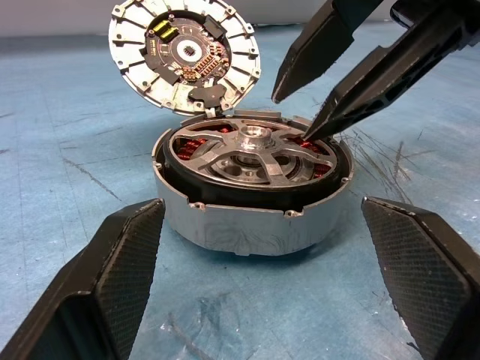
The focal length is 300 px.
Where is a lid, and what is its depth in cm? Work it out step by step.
Position in the image: (187, 54)
Edges: (113, 58), (259, 58)
Size in pixels = 259 − 113 = 146 px
True size ≈ 8.9 cm
Distance = focal length × true size ÷ size in pixels = 300 × 8.9 ÷ 146 = 18.3 cm
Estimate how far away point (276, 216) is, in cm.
11.0
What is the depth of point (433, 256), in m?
0.07
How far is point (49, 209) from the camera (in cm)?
15.2
